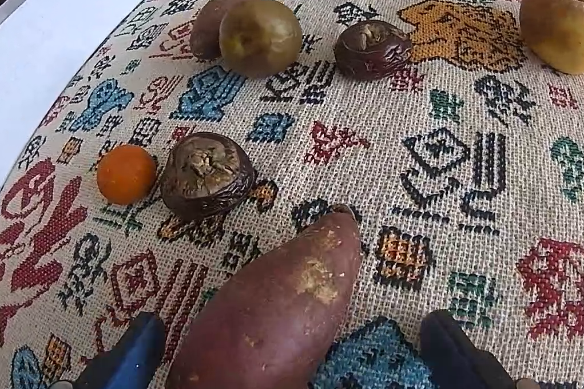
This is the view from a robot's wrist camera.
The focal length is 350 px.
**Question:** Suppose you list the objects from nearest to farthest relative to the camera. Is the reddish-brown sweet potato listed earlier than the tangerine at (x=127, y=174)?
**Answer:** yes

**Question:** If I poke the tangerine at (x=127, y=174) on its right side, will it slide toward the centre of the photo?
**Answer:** no

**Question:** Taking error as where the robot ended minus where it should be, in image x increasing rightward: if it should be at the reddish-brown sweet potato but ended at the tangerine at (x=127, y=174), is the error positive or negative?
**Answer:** negative

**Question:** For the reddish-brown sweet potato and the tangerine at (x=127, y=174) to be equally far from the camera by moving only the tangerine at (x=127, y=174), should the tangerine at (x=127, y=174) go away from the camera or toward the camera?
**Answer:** toward the camera

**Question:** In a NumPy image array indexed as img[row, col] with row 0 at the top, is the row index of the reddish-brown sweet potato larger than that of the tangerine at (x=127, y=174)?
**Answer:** yes

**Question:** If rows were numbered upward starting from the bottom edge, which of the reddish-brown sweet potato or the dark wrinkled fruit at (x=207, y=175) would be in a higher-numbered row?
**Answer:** the dark wrinkled fruit

